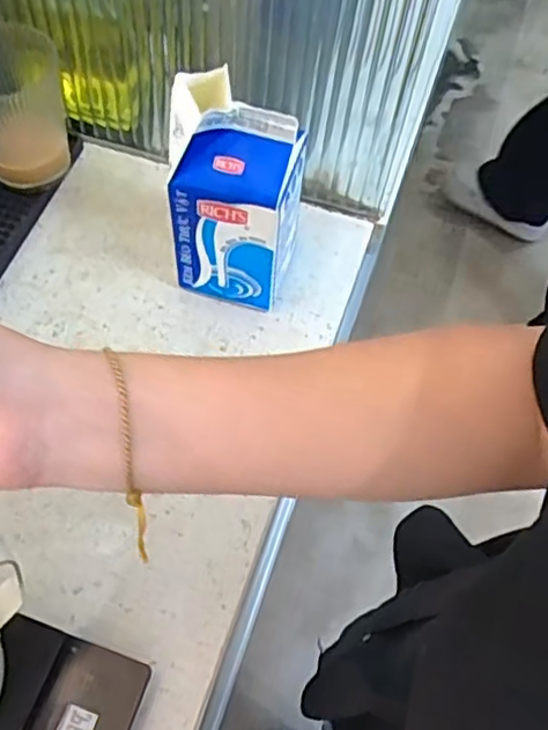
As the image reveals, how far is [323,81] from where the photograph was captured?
53.2 centimetres

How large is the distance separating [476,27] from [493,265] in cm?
62.3

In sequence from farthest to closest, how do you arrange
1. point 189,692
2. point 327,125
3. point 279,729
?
point 279,729 → point 327,125 → point 189,692

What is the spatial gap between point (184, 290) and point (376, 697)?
0.301 meters

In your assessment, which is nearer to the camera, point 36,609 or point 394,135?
point 36,609

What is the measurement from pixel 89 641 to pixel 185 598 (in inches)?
2.35

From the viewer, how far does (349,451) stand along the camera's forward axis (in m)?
0.291

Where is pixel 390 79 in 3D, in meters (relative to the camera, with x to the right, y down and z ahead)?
(0.095, -0.234, 0.616)

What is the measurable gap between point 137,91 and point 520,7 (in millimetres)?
1581

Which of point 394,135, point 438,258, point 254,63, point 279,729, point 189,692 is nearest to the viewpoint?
point 189,692

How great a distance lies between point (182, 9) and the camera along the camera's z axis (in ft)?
1.678

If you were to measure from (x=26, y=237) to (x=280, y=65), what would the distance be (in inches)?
8.83

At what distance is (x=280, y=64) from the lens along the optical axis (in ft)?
1.683

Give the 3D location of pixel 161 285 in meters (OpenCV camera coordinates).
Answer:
(-0.083, -0.058, 0.532)

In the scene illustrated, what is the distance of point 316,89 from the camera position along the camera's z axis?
0.537 metres

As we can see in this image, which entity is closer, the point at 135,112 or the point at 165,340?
the point at 165,340

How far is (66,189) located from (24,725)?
15.48 inches

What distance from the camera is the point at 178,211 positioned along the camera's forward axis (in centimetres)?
46.7

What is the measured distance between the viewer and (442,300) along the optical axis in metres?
1.449

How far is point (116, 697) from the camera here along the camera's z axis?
1.242ft

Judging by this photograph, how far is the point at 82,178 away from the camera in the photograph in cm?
57.7

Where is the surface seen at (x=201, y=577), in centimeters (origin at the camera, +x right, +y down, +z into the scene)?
(-4.4, 12.8, 42.7)

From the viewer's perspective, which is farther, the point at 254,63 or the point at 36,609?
the point at 254,63
